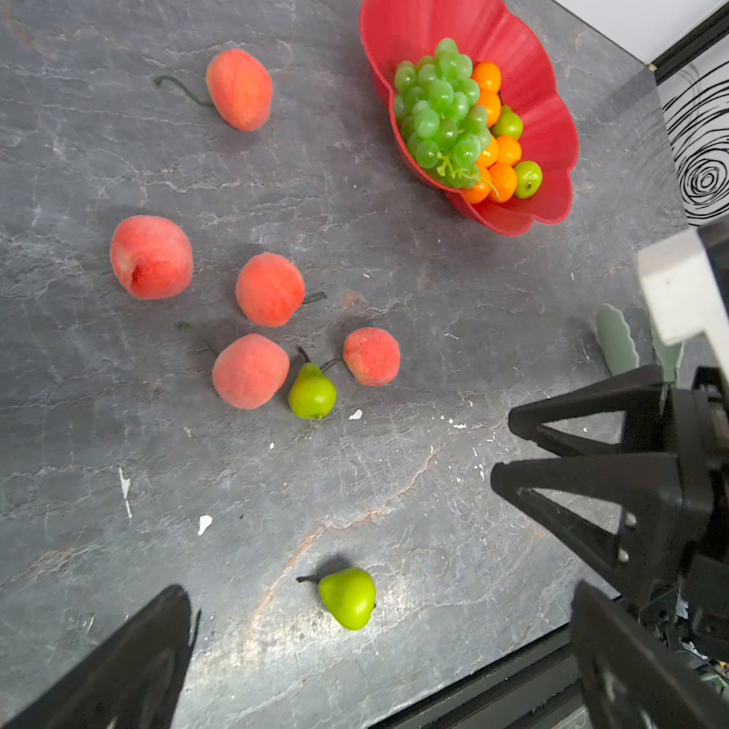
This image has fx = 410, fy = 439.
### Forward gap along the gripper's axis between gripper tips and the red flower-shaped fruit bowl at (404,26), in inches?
roughly 15.8 inches

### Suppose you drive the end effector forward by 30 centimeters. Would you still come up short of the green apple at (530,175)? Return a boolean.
true

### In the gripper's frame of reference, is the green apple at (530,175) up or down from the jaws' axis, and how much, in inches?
2.7 inches up

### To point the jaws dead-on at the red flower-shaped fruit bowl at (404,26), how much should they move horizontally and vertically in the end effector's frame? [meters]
0.026 meters right, then 0.183 meters up

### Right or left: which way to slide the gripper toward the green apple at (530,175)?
right

